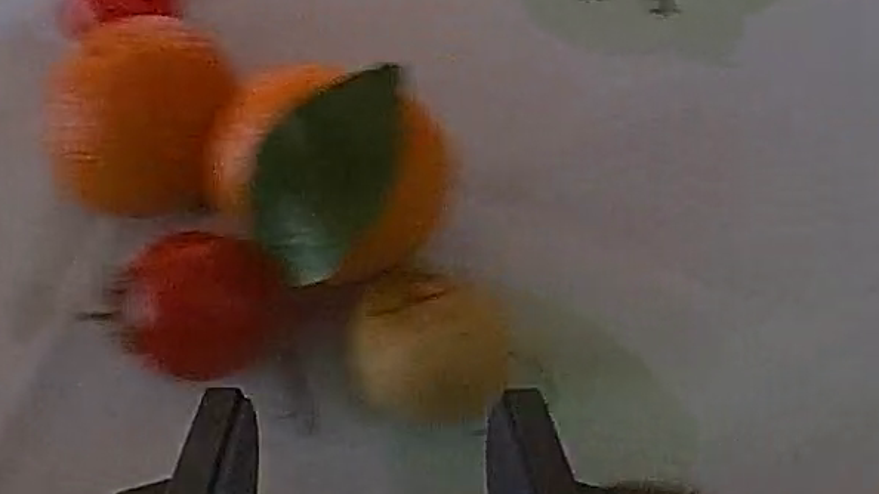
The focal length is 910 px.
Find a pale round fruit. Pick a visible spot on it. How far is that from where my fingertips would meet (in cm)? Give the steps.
Where the fingertips would meet: pixel (378, 422), depth ≈ 12.9 cm
Pale round fruit: pixel (428, 342), depth ≈ 14.2 cm
Forward = object depth − fingertip depth = 14.2 − 12.9 = 1.3 cm
Right of the fingertips ≈ 0.8 cm
Down from the fingertips ≈ -1.0 cm
Distance = √(forward² + right² + down²) = √(1.3² + 0.8² + (-1.0)²) = 1.8 cm
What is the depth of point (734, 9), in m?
0.18
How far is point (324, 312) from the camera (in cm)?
16.8
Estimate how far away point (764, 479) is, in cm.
14.3
